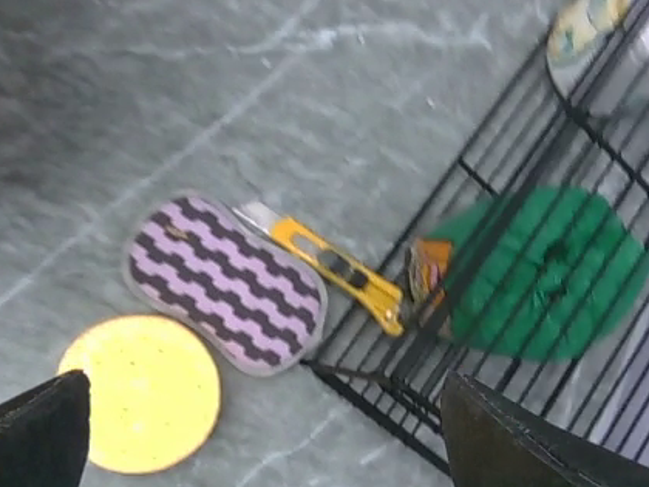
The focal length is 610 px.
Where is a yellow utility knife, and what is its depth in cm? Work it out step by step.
Location: (365, 285)
Opposite edges: (255, 203), (400, 316)
Apparent span = √((400 − 255)² + (316 − 203)²) = 184 px
Actual span ≈ 14.1 cm
Distance from the camera = focal length × actual span / apparent span = 610 × 14.1 / 184 = 46.7 cm
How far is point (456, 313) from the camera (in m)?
0.40
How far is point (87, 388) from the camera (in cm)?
14.8
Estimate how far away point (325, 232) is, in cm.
48.0
